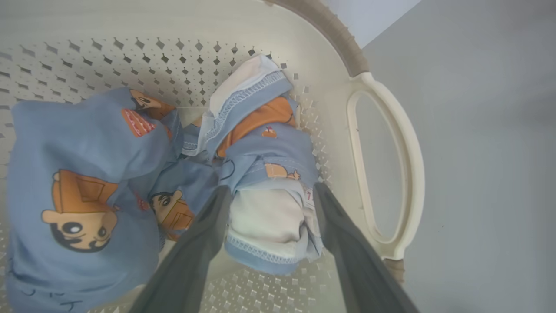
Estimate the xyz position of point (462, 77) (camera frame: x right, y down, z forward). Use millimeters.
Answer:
(335, -166, 374)

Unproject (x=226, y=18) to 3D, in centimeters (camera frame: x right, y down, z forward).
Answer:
(-3.2, -9.2, 12.9)

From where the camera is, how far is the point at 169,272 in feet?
0.21

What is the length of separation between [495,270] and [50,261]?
1.896 feet

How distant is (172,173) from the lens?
7.84 inches

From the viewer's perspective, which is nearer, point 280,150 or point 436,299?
point 280,150

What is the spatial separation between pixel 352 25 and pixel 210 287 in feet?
1.00

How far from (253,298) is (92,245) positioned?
12.8 centimetres

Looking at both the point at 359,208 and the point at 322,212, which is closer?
the point at 322,212

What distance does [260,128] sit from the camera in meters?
0.14

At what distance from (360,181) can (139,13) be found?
16.8 cm

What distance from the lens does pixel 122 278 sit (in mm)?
144

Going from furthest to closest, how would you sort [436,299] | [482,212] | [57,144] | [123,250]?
[482,212] → [436,299] → [123,250] → [57,144]

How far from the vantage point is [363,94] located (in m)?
0.13

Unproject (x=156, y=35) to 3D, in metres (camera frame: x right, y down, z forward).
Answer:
(-0.078, -0.084, 0.132)

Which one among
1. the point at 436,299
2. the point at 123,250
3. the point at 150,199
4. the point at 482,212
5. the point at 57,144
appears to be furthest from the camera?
the point at 482,212

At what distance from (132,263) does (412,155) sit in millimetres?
193

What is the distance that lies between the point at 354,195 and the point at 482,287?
1.286ft

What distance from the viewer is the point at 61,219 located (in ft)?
0.36

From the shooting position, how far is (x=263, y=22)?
132 millimetres

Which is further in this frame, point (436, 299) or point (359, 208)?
point (436, 299)

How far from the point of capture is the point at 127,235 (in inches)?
5.70

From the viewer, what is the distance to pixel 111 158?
0.423ft
